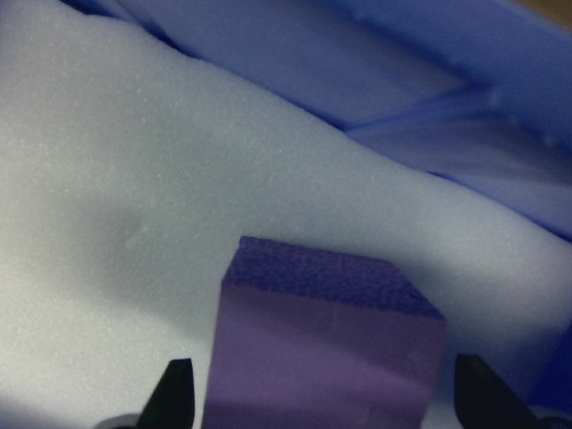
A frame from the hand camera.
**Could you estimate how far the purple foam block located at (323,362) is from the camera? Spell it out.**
four inches

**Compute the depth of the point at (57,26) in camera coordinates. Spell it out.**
six inches

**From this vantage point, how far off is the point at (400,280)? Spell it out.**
six inches

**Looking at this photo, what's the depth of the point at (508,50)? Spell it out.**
two inches

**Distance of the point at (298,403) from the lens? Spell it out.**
five inches

